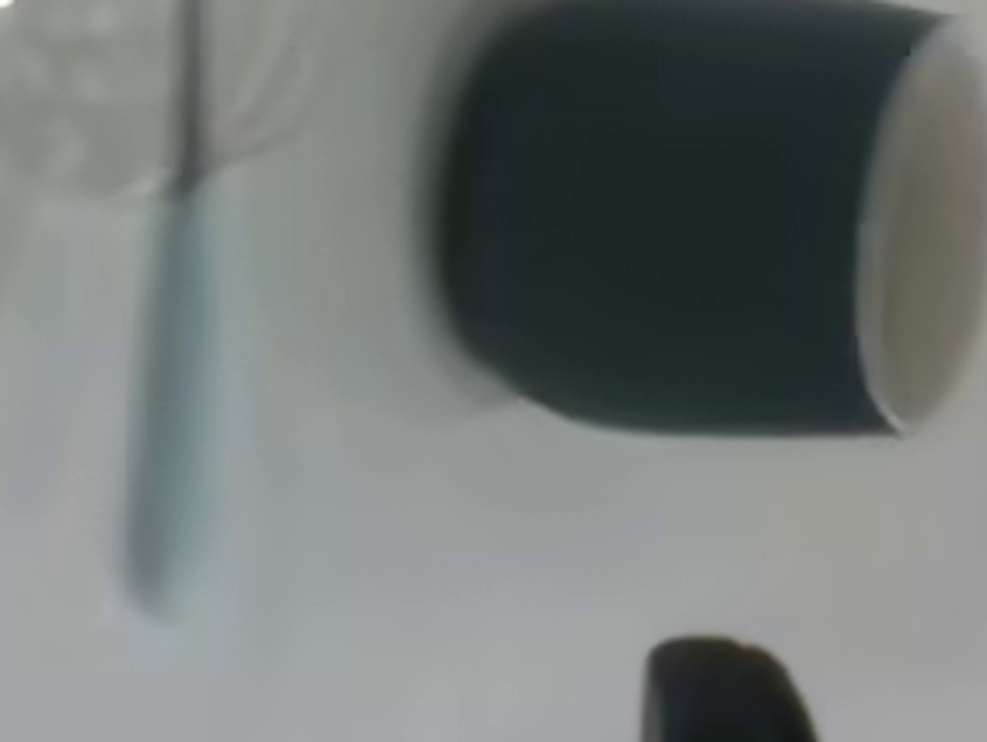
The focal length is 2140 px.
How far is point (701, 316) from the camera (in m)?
0.392
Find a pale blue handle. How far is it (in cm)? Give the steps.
Position in the image: (166, 509)
Endpoints: (162, 614), (195, 185)
Size in the image = √((195 - 162)² + (614 - 185)²) = 430 px
True size ≈ 7.3 cm
Depth = focal length · true size / size in the image = 2140 · 7.3 / 430 = 36.3 cm
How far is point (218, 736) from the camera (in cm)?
37.9
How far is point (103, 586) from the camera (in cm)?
34.8
